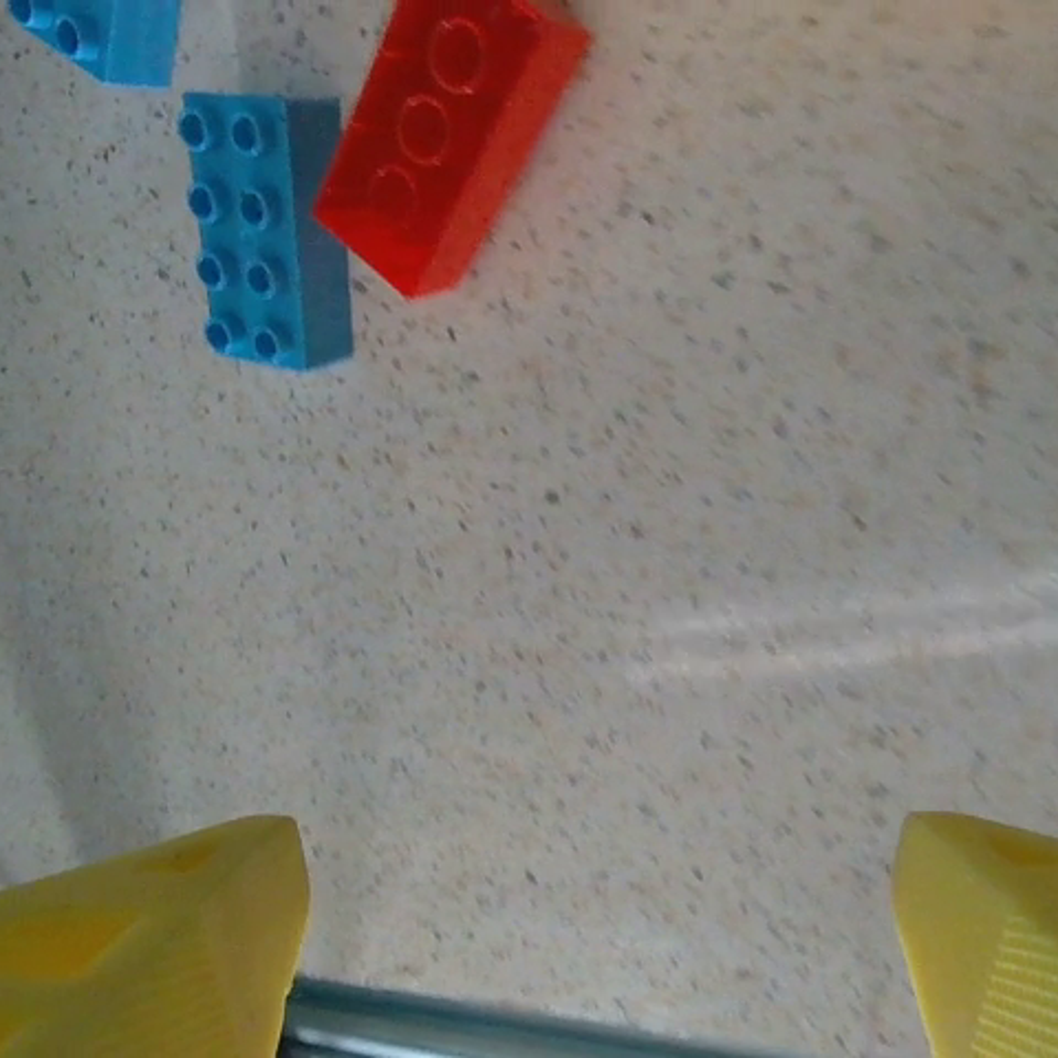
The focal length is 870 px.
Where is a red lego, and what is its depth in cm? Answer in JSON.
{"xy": [452, 137], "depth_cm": 17.3}
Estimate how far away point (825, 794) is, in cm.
22.3
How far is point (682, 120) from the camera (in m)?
0.175
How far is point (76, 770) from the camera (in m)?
0.395
